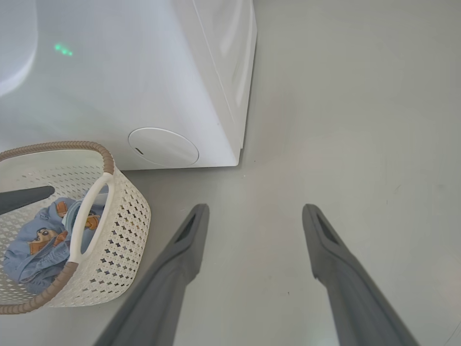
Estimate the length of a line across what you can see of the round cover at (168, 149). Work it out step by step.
True span ≈ 10.7 cm
Endpoints: (129, 135), (197, 159)
Span in the image = √((197 - 129)² + (159 - 135)²) = 72 px
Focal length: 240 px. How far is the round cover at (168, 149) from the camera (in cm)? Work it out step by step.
Depth = focal length × true span / span in the image = 240 × 10.7 / 72 = 35.7 cm
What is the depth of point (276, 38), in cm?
58.0
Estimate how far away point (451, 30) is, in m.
0.475
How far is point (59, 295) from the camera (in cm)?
22.8
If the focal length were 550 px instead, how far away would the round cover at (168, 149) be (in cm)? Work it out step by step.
Depth = focal length × true span / span in the image = 550 × 10.7 / 72 = 81.7 cm
